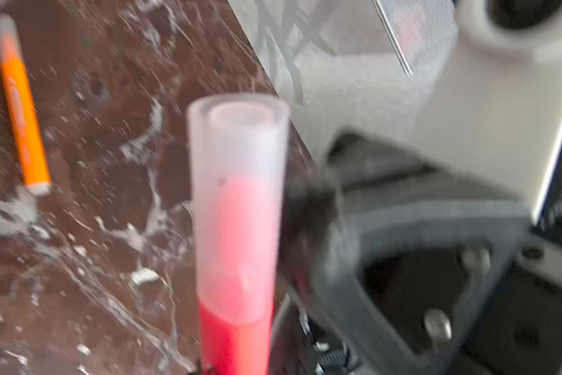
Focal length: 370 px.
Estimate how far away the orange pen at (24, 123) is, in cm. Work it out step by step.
True size ≈ 13.8 cm
Opposite edges: (1, 14), (40, 195)
Size in the image = sqrt((40 - 1)^2 + (195 - 14)^2) = 185 px
Depth = focal length * true size / size in the image = 370 * 13.8 / 185 = 27.6 cm
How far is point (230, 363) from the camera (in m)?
0.078
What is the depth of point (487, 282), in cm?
11.0
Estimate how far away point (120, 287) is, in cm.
30.8
